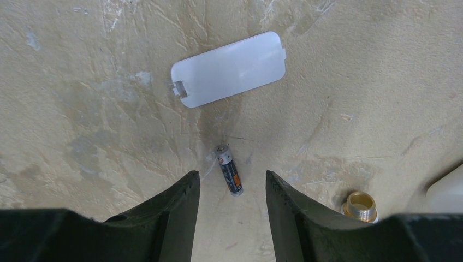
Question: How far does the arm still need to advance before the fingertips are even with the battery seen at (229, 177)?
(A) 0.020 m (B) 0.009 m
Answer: B

